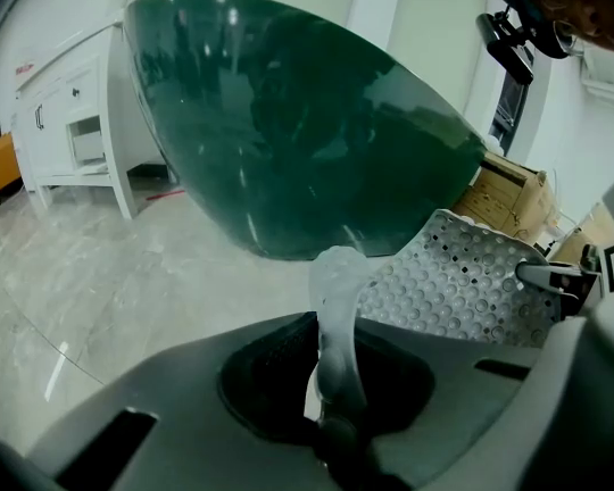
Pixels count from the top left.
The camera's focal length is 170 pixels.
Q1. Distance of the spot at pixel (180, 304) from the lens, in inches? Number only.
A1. 12.4

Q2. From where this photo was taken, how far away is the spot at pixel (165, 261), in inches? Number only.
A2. 15.2

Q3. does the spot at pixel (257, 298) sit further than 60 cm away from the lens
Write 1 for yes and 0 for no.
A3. 0

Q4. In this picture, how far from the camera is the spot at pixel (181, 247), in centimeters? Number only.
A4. 43.5

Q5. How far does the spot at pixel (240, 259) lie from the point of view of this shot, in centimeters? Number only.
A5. 43.4

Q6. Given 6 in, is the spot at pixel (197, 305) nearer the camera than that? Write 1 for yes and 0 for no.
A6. 0

